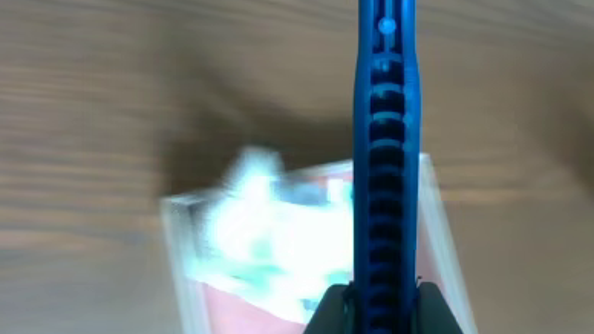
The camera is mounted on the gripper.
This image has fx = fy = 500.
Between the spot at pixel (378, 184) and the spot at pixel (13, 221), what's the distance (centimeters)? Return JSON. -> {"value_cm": 37.3}
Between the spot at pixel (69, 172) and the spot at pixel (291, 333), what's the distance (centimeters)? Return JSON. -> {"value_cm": 21.4}
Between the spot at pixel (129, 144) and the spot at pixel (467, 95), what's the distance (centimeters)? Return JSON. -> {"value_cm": 35.0}
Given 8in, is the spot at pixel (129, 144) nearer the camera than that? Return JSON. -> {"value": false}
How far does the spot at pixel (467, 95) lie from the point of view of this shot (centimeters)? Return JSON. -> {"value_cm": 53.7}
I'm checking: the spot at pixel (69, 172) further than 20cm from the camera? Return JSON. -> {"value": true}
